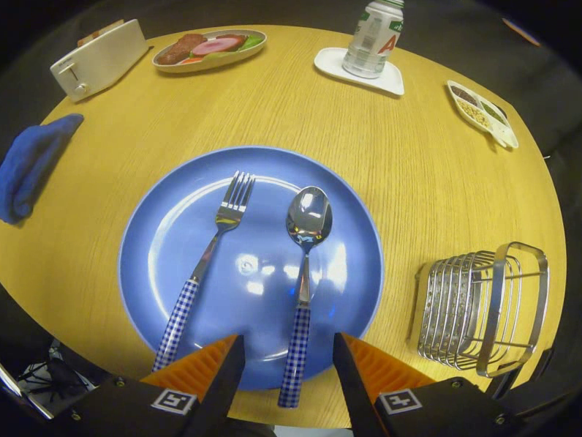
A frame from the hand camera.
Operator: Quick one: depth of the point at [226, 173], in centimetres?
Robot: Approximately 20.3 centimetres
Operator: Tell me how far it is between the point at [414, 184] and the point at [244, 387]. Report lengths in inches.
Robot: Approximately 10.5 inches
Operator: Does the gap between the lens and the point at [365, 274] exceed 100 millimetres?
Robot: Yep
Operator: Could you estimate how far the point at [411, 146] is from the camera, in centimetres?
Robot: Approximately 25.2 centimetres
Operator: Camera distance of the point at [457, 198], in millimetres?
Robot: Approximately 231 millimetres
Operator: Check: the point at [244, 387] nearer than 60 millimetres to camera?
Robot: Nope
